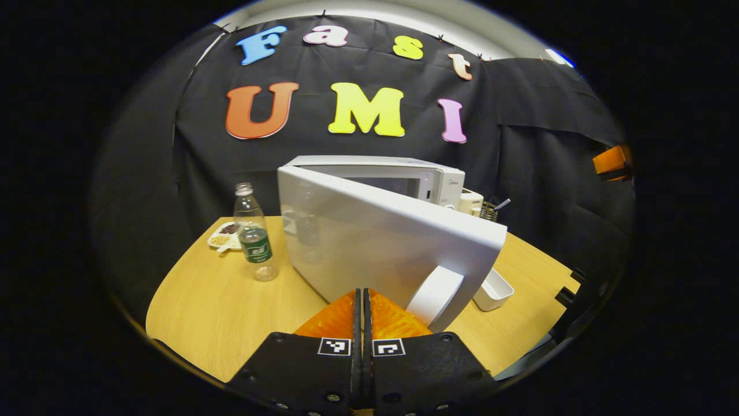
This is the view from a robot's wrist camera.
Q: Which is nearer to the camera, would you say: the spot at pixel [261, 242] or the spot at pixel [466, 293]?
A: The spot at pixel [466, 293]
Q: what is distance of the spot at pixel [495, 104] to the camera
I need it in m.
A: Approx. 0.798 m
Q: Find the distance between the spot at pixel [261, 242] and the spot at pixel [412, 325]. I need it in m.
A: Approx. 0.309 m
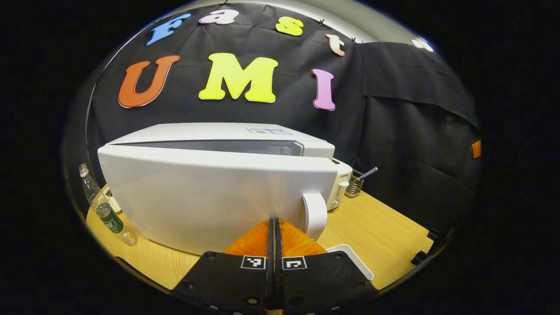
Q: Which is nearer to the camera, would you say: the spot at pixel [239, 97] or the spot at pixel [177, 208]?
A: The spot at pixel [177, 208]
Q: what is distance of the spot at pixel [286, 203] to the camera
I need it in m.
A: Approx. 0.126 m
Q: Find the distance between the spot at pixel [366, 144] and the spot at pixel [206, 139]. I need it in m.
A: Approx. 1.012 m
